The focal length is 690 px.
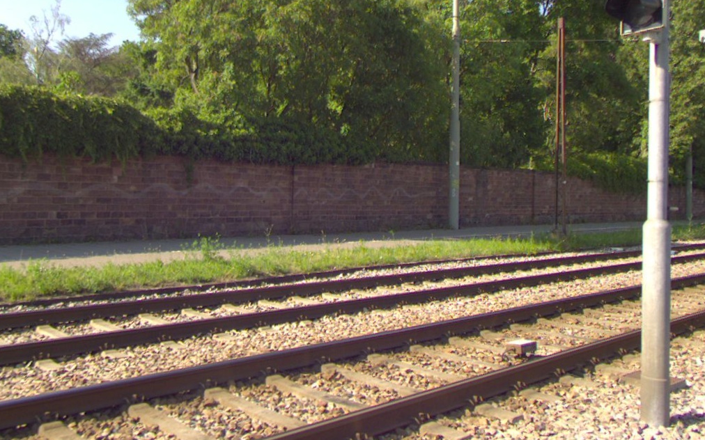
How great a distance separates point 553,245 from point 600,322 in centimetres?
1088

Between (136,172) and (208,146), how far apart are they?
84.6 inches

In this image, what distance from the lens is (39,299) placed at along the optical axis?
8480 millimetres

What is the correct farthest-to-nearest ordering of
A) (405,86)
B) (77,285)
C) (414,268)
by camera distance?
(405,86) → (414,268) → (77,285)

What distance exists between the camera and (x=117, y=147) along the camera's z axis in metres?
15.2

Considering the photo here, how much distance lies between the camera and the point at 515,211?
30452 mm

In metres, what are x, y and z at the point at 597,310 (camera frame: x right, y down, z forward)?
(3.20, 1.15, 9.90)

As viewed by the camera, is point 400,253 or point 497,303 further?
point 400,253

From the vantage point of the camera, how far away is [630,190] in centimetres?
3886

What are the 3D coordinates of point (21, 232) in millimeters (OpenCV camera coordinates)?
(-7032, 275, 13885)

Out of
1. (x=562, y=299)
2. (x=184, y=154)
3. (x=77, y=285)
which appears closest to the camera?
(x=77, y=285)

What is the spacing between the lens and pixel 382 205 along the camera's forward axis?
77.2 feet

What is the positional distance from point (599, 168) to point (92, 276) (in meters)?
31.5

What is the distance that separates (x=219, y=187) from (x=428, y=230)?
8993 mm

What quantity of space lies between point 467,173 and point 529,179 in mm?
4778

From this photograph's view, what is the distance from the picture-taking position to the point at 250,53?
17799mm

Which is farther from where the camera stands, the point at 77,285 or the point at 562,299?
the point at 562,299

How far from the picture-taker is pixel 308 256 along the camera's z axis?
1359 cm

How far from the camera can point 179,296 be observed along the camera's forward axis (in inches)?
391

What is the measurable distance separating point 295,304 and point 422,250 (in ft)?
22.8

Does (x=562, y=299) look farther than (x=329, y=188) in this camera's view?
No

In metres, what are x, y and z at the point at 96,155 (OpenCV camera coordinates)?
(-5.75, -1.39, 14.87)

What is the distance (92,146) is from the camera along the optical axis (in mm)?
14668
